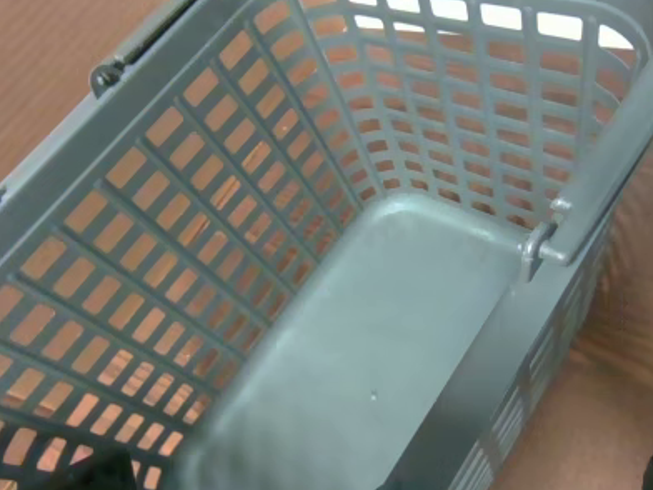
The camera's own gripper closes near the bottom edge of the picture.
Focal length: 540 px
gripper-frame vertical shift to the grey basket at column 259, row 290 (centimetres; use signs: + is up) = -14.4
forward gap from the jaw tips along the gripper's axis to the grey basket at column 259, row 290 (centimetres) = 34.1
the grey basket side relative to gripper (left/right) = left
